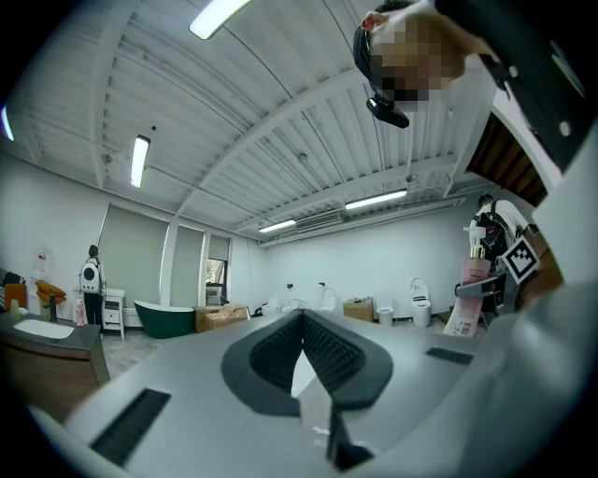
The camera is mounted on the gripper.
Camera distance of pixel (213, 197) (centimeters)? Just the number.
262.9
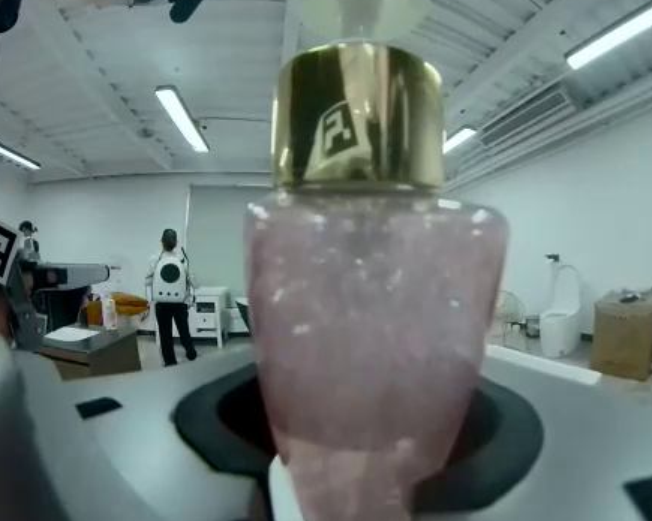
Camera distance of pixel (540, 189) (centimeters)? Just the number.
218.7
